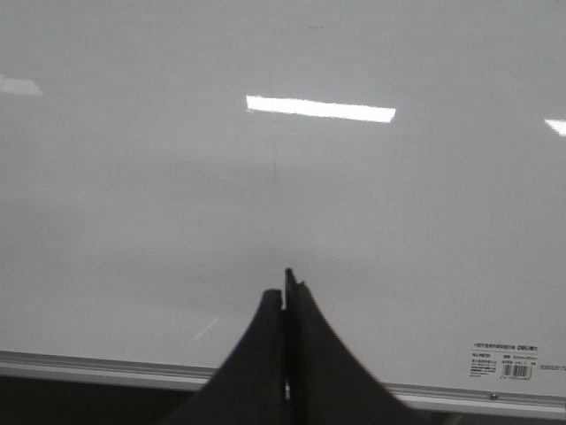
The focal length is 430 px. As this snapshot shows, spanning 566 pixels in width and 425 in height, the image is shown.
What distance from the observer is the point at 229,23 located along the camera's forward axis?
0.288m

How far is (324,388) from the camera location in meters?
0.070

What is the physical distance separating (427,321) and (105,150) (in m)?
0.258

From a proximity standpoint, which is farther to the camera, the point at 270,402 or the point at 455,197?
the point at 455,197

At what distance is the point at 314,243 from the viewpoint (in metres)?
0.309

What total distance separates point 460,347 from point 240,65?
0.837 feet

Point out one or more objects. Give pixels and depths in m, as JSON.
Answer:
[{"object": "small printed sticker", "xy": [513, 365], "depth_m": 0.324}]

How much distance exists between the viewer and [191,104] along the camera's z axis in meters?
0.295

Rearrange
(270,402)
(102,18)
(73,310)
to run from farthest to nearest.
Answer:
(73,310)
(102,18)
(270,402)

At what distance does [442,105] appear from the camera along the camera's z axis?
0.296m

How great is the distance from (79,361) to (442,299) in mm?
270

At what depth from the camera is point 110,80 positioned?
29.4cm

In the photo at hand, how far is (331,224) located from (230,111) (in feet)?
0.344

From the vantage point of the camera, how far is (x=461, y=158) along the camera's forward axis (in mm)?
301

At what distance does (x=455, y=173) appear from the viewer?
302 mm

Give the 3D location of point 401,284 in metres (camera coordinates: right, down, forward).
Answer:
(0.087, 0.059, 0.313)

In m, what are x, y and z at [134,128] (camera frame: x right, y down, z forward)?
(-0.099, -0.050, 0.298)

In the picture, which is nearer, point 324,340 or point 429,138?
point 324,340
